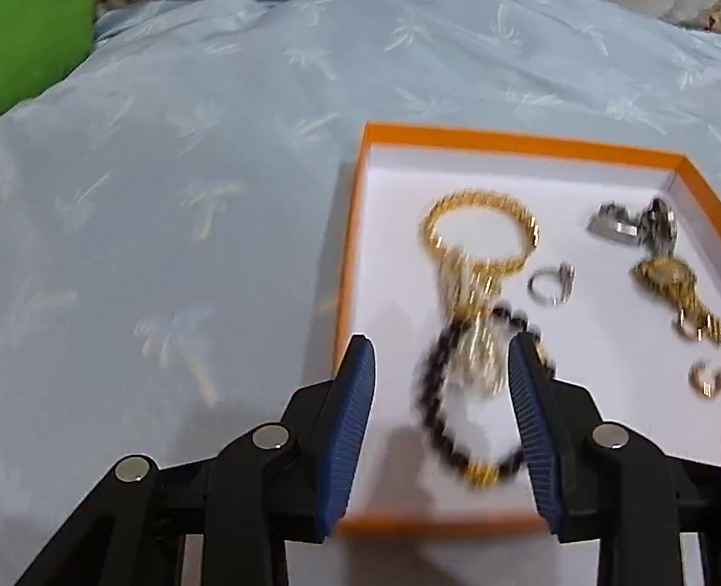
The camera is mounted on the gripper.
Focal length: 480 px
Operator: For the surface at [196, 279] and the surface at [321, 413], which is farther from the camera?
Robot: That would be the surface at [196, 279].
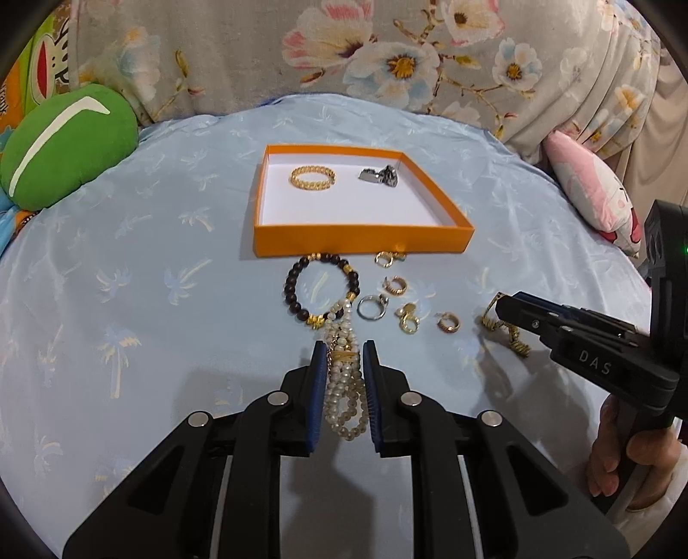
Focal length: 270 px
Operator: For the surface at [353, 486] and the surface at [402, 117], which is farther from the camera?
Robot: That would be the surface at [402, 117].
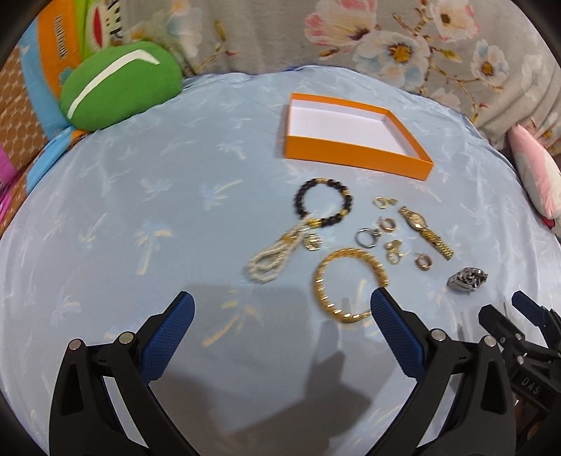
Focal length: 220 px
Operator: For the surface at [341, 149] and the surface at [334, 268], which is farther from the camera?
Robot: That would be the surface at [341, 149].
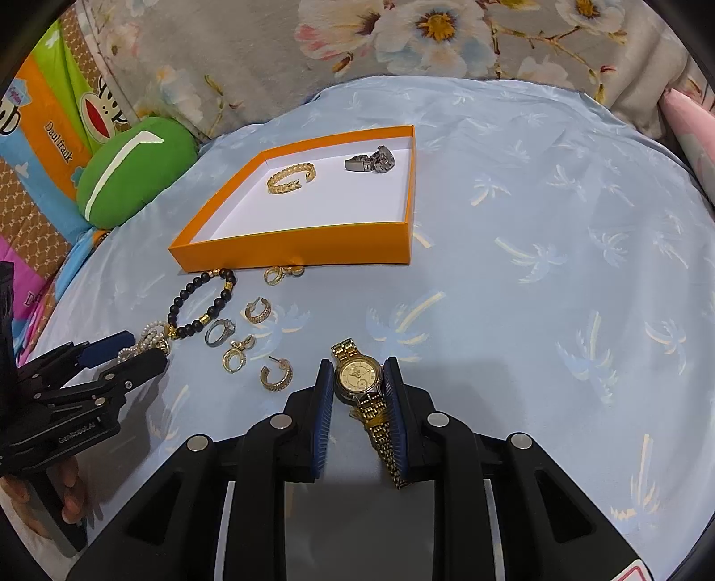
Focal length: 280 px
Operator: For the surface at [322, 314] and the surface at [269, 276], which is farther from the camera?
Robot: That would be the surface at [269, 276].
